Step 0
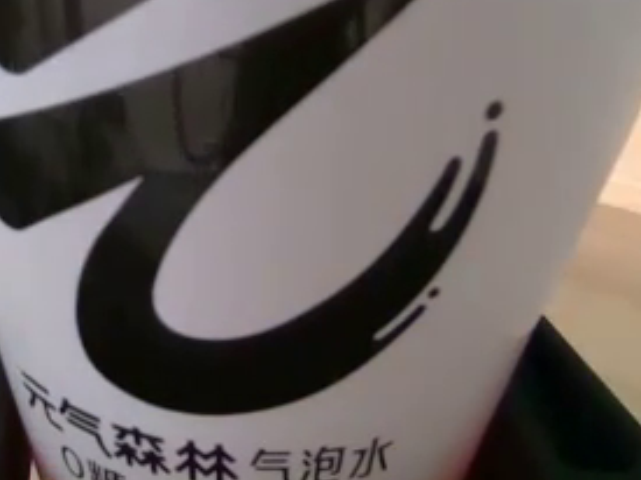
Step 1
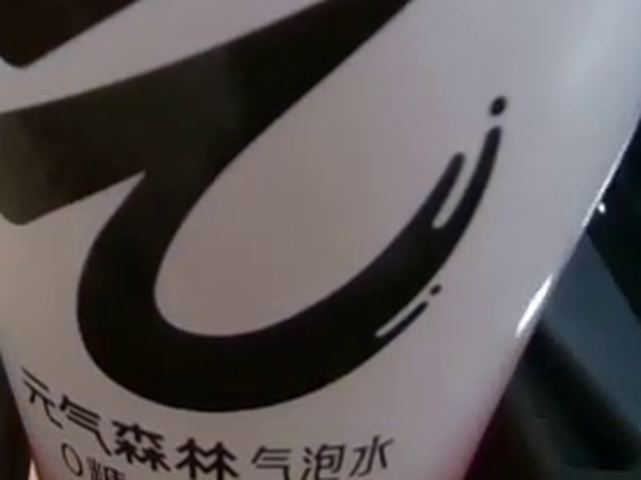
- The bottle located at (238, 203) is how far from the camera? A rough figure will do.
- About 6 centimeters.
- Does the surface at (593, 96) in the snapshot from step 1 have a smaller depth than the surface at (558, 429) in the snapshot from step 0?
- Yes.
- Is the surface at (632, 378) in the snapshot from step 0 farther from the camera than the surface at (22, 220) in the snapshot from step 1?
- Yes.
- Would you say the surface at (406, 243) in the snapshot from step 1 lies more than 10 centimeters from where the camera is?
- No.
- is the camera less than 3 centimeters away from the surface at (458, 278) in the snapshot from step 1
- No.
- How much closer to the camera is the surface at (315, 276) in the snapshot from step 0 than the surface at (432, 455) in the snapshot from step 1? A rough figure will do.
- 2 centimeters.
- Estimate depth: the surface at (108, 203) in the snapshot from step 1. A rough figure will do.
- About 6 centimeters.
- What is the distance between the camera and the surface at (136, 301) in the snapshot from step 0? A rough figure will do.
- About 6 centimeters.
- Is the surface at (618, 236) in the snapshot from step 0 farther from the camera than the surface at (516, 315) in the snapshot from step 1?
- Yes.
